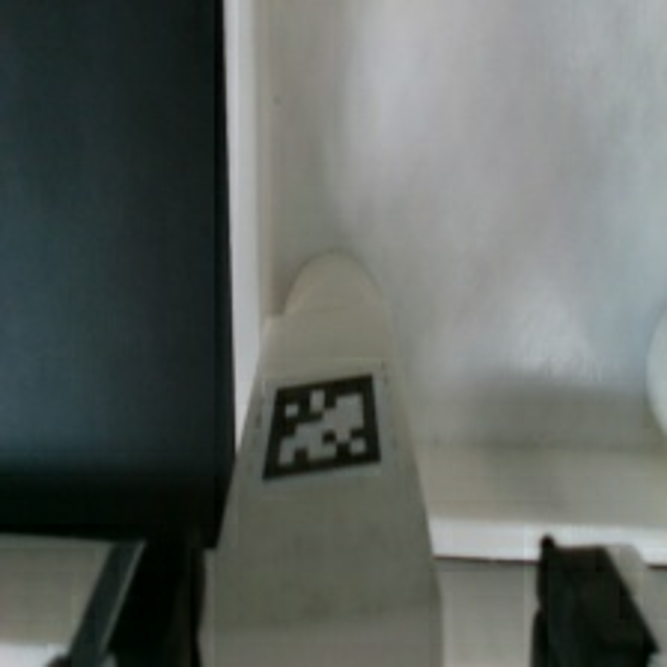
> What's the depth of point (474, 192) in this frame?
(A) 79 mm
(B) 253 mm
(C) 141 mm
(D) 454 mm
C
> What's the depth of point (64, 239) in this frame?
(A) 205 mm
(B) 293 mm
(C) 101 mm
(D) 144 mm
D
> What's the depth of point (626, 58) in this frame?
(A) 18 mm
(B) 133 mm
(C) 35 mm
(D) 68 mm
B
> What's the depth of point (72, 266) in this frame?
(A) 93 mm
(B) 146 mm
B
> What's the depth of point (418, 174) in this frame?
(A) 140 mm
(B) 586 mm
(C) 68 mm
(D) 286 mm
A
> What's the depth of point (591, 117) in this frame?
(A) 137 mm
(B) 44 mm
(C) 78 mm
A
